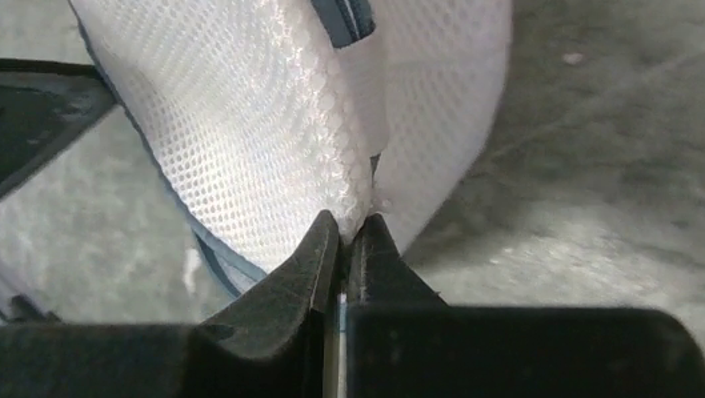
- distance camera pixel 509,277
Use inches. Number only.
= 7.1
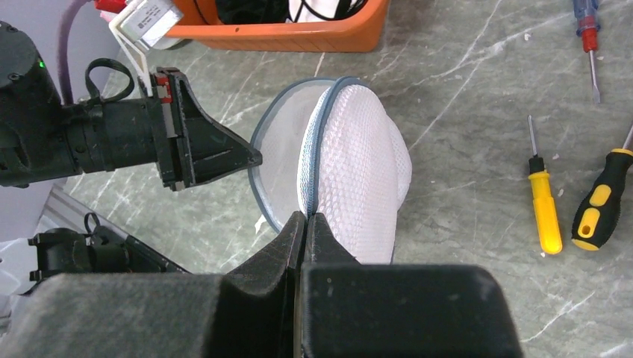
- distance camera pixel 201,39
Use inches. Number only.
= 19.9
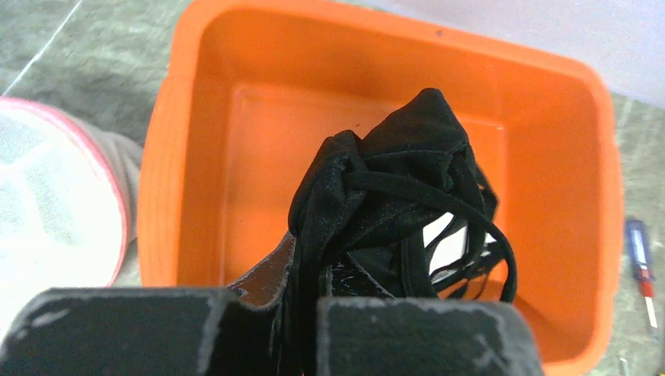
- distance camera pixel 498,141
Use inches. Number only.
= 15.6
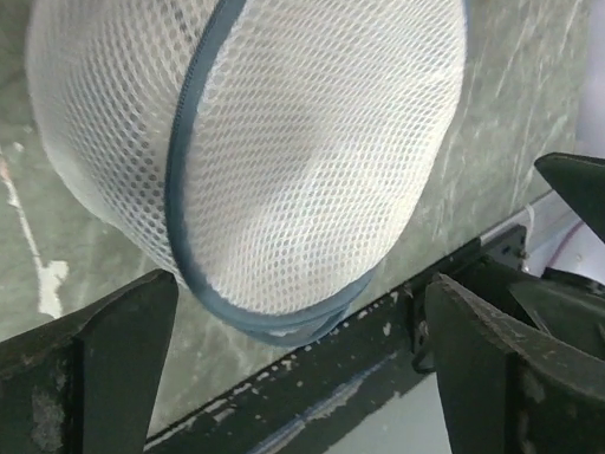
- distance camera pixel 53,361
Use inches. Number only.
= 3.3
